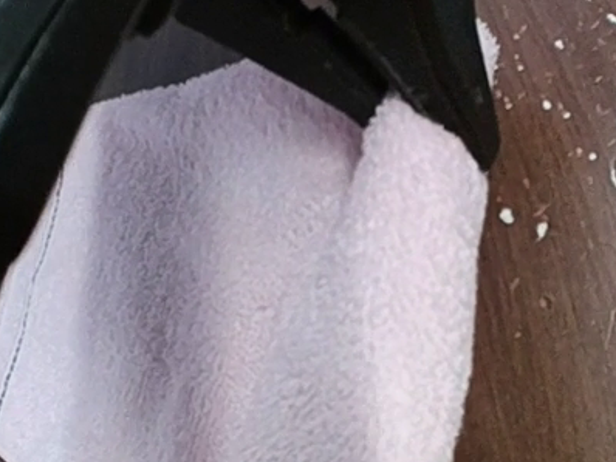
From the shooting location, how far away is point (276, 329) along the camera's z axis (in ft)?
0.42

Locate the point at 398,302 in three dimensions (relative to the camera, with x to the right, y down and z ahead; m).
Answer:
(0.015, 0.012, 0.087)

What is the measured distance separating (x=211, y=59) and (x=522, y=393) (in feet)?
0.57

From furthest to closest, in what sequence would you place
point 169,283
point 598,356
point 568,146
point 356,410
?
point 169,283 → point 568,146 → point 598,356 → point 356,410

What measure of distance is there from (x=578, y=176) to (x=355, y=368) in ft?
0.26

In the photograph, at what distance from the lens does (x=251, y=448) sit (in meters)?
0.09

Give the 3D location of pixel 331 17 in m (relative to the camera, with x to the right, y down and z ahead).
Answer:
(0.005, -0.046, 0.106)

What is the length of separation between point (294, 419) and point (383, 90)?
7.1 centimetres

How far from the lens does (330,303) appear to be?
9.6 cm

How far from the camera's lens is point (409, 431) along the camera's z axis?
0.255 ft

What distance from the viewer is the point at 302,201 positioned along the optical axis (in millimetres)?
140

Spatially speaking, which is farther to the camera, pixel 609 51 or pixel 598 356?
pixel 609 51

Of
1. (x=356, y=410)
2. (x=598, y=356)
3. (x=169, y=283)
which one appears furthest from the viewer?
(x=169, y=283)

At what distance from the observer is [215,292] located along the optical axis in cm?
14.4

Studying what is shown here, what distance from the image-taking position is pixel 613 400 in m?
0.10

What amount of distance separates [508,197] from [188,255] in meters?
0.09

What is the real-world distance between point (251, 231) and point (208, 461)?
0.210ft

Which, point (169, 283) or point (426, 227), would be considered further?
point (169, 283)

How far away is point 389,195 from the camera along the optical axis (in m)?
0.10

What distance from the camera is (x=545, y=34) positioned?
141mm

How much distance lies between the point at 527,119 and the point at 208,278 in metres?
0.10

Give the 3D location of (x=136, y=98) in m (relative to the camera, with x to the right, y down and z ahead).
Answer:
(-0.067, -0.053, 0.193)
